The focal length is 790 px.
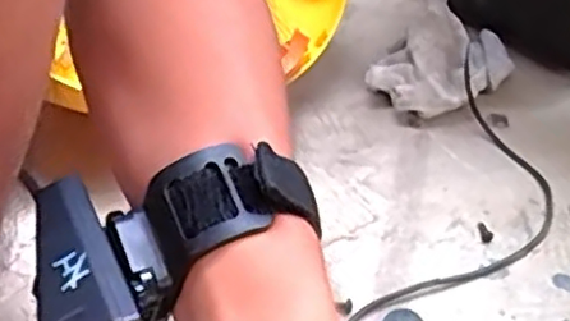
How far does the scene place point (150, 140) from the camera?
300mm

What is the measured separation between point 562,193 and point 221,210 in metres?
0.356

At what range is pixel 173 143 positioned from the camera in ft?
0.966

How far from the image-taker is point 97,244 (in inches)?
11.10

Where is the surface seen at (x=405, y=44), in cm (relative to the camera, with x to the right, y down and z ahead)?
(10.1, -9.7, 64.6)

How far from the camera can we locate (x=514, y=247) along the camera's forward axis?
0.516 m

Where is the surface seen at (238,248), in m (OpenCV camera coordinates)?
(-0.015, 0.029, 0.268)

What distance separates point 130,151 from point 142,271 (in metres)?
0.050

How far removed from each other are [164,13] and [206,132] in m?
0.051

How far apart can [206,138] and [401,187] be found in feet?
0.980

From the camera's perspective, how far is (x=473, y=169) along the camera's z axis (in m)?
0.579

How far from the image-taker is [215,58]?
0.299m

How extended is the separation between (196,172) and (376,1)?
53.7 centimetres

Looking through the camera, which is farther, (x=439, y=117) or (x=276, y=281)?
(x=439, y=117)

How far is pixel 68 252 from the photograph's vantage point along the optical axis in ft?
0.920

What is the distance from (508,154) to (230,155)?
1.172 ft

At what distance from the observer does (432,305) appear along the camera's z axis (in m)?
0.481

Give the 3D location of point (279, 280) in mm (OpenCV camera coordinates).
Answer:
(-1, 39, 261)

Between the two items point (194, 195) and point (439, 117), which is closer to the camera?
point (194, 195)

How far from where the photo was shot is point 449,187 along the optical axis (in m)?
0.560
